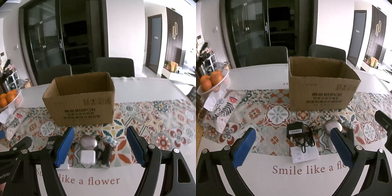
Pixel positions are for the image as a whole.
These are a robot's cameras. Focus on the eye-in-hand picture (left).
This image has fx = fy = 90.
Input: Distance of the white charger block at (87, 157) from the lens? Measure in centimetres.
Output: 22.5
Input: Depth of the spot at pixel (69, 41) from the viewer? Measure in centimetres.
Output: 214.7
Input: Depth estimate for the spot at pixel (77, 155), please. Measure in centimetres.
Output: 25.3
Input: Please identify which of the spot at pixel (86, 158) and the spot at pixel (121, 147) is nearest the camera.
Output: spot at pixel (86, 158)
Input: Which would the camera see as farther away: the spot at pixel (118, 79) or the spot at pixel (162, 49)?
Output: spot at pixel (162, 49)
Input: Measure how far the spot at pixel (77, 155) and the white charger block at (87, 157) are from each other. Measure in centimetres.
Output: 5.1
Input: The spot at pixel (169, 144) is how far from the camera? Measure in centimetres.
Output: 23.8
